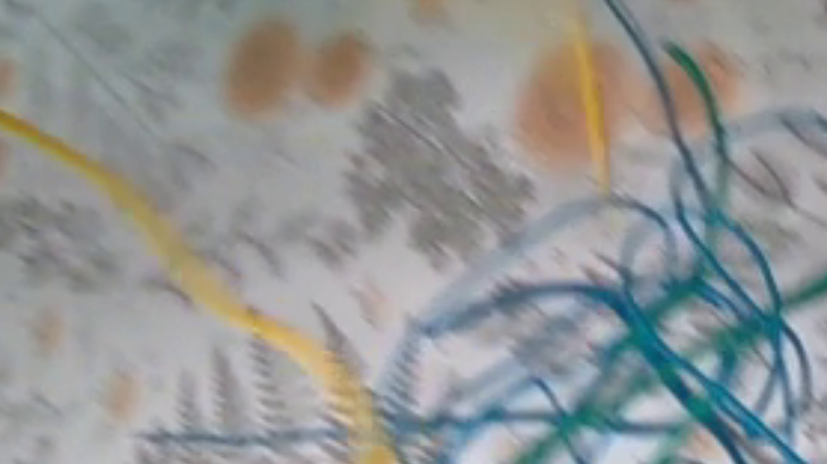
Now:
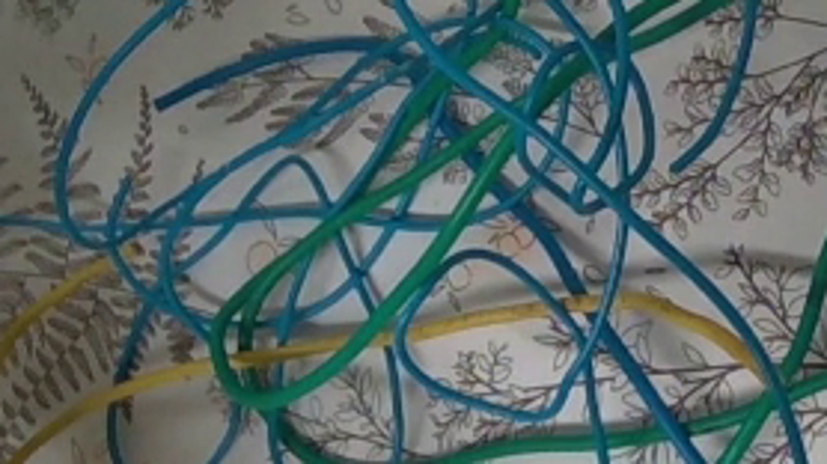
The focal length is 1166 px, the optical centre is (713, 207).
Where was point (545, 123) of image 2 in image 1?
[727, 357]
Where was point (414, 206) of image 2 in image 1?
[627, 417]
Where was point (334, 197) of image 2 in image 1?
[565, 407]
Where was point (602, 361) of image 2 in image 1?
out of view
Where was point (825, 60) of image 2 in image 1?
out of view
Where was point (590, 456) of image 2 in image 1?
out of view
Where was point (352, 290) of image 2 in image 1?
out of view
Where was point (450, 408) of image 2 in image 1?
out of view
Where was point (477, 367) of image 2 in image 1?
out of view
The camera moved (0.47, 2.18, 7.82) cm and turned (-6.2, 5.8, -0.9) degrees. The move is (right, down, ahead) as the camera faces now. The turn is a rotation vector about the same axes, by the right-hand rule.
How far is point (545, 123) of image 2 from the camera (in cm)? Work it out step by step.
In image 1: (727, 357)
Lens distortion: small
Without the rotation = (727, 357) rotated by (6.2, -5.8, 0.9) degrees = (608, 230)
Disparity in y = 230 - 123 = 107 px
Pixels from centre = 230 - 207 = 23 px
Depth = (focal length × move down - pixels from centre × move ahead) / disparity = (1166 × 2.18 - 23 × 7.82) / 107 = (2541.88 - 179.86) / 107 = 2362.02 / 107 = 22.1 cm
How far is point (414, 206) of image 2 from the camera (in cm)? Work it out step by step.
In image 1: (627, 417)
Lens distortion: small
Without the rotation = (627, 417) rotated by (6.2, -5.8, 0.9) degrees = (507, 288)
Disparity in x = 507 - 414 = 93 px
Pixels from centre = 507 - 713 = -206 px
Depth = (focal length × move right - pixels from centre × move ahead) / disparity = (1166 × 0.47 - (-206) × 7.82) / 93 = (548.02 - (-1610.92)) / 93 = 2158.94 / 93 = 23.2 cm
